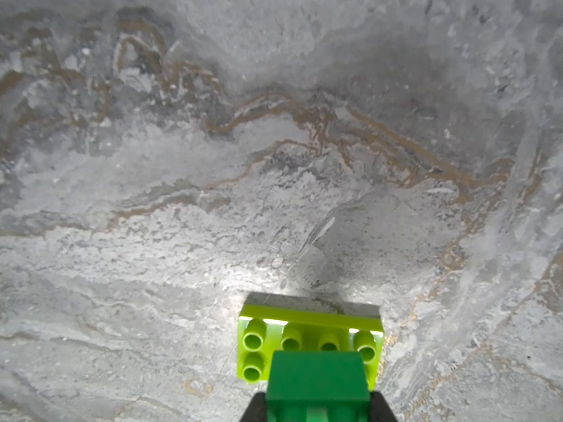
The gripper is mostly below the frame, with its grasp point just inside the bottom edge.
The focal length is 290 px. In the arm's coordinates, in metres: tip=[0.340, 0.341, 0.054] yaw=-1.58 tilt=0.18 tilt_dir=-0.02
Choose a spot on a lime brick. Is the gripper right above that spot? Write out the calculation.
Lime brick: at (304, 324)
Spot straight below the gripper: (322, 410)
Offset right in the image: about -0.008 m
Offset up in the image: about 0.010 m
Image right, in the arm's axes = (cos(yaw), sin(yaw)) = (cos(-1.58), sin(-1.58)) = (-0.009, -1.000)
Image up, in the arm's axes = (-sin(yaw), cos(yaw)) = (1.000, -0.009)
Move = offset right * image right + offset up * image up = -0.008 * (-0.009, -1.000) + 0.010 * (1.000, -0.009) = (0.010, 0.008) m
Goal = tip + move = (0.340, 0.341) + (0.010, 0.008) = (0.350, 0.349) m
Distance to move = sqrt(0.010^2 + 0.008^2) = 0.013 m
Lined up (within 0.02 m)? 0.013 < 0.02, so yes
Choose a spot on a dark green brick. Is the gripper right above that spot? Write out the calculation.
Dark green brick: at (318, 376)
Spot straight below the gripper: (322, 410)
Offset right in the image: about -0.002 m
Offset up in the image: about 0.013 m
Image right, in the arm's axes = (cos(yaw), sin(yaw)) = (cos(-1.58), sin(-1.58)) = (-0.009, -1.000)
Image up, in the arm's axes = (-sin(yaw), cos(yaw)) = (1.000, -0.009)
Move = offset right * image right + offset up * image up = -0.002 * (-0.009, -1.000) + 0.013 * (1.000, -0.009) = (0.013, 0.002) m
Goal = tip + move = (0.340, 0.341) + (0.013, 0.002) = (0.353, 0.343) m
Distance to move = sqrt(0.013^2 + 0.002^2) = 0.013 m
Lined up (within 0.02 m)? 0.013 < 0.02, so yes
